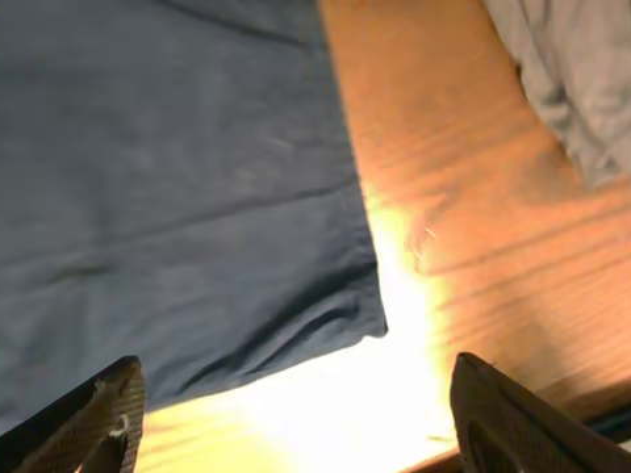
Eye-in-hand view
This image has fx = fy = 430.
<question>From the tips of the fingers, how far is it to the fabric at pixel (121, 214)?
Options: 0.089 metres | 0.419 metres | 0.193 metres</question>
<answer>0.193 metres</answer>
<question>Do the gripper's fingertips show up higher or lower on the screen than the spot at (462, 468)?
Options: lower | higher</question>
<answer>higher</answer>
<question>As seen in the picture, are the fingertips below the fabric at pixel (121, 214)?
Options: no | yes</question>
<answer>yes</answer>
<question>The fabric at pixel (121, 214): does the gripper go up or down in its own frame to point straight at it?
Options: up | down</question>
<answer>down</answer>
